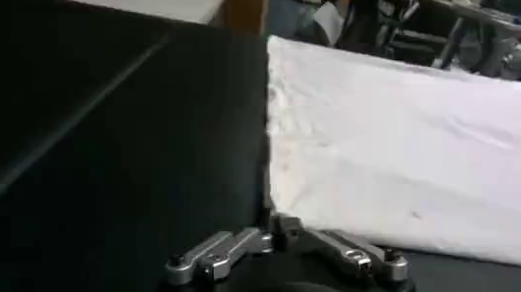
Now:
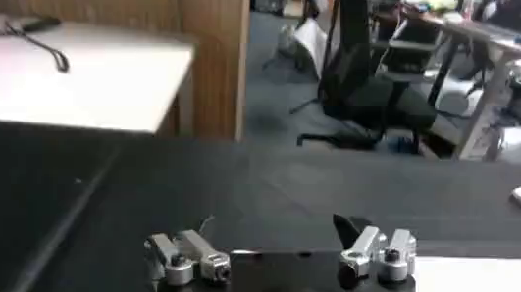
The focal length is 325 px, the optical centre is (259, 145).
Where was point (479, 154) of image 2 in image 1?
hidden
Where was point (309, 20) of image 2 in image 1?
[328, 3]
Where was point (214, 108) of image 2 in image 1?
hidden
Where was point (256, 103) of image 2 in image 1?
hidden
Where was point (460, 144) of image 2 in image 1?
hidden
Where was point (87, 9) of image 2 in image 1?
out of view
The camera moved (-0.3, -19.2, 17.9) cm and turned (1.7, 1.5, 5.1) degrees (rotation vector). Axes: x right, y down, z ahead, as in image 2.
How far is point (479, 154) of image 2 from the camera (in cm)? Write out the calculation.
Match in image 1: hidden, so can't triangulate
Estimated depth ~ 199.0 cm
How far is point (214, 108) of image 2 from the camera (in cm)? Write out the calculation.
Match in image 1: hidden, so can't triangulate
Estimated depth ~ 102.1 cm
